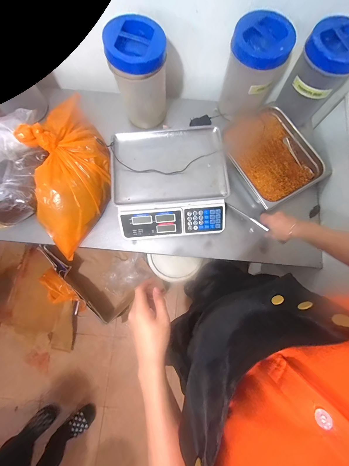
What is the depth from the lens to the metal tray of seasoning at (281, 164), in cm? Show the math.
Edge pixels: (242, 116), (290, 198)
Physical size parallel to the image plane ≈ 32.9 cm
Size in the image = √((290 - 242)² + (198 - 116)²) = 95 px
Focal length ≈ 190 px
Distance = focal length · physical size / size in the image = 190 · 32.9 / 95 = 65.8 cm
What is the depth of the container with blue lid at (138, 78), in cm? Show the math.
Edge pixels: (134, 14), (134, 126)
Physical size parallel to the image plane ≈ 35.1 cm
Size in the image = 126 - 14 = 112 px
Distance = focal length · physical size / size in the image = 190 · 35.1 / 112 = 59.5 cm
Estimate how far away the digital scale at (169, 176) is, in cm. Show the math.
Edge pixels: (111, 185), (229, 185)
Physical size parallel to the image plane ≈ 37.3 cm
Size in the image = 229 - 111 = 118 px
Distance = focal length · physical size / size in the image = 190 · 37.3 / 118 = 60.1 cm
